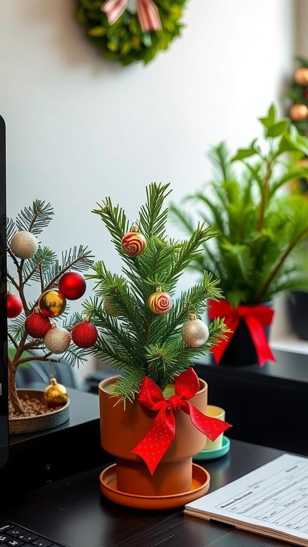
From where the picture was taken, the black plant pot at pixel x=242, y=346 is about one hundred eighty-eight centimetres away.
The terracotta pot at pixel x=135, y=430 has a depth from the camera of one hundred nineteen centimetres.
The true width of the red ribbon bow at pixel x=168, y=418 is eleven centimetres.
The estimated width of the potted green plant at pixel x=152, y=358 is fourteen centimetres.
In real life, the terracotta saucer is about twelve centimetres long.
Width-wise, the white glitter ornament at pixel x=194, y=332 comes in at three centimetres.
